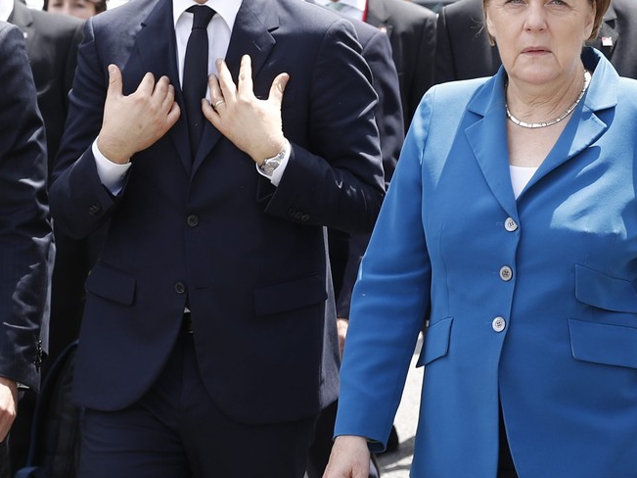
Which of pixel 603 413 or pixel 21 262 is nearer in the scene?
pixel 603 413

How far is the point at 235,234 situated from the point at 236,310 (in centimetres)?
18

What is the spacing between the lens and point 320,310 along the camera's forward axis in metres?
4.21

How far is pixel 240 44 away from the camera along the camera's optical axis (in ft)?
13.5

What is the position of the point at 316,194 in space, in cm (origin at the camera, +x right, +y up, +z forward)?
(0, 10, 396)

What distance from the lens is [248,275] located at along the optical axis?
13.3ft

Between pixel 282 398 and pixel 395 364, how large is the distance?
410mm

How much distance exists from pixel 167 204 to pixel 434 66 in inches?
72.9

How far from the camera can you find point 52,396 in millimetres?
5348

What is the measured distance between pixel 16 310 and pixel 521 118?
4.35 feet

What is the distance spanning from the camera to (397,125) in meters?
5.15

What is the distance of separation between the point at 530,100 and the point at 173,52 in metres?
0.92

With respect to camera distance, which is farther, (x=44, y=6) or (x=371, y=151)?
(x=44, y=6)

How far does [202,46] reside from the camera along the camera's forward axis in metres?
4.13

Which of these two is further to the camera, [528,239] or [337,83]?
[337,83]

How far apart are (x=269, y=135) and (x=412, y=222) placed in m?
0.41

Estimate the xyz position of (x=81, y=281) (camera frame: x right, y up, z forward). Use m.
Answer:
(-0.87, -0.16, 6.48)

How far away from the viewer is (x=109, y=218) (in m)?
4.16

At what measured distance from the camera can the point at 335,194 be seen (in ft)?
13.2

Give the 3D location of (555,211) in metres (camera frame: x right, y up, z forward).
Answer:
(0.49, 0.06, 3.56)

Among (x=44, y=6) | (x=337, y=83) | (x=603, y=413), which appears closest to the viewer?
(x=603, y=413)

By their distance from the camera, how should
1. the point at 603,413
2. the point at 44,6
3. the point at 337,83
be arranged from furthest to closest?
the point at 44,6 > the point at 337,83 > the point at 603,413

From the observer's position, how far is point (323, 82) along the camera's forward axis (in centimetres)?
418
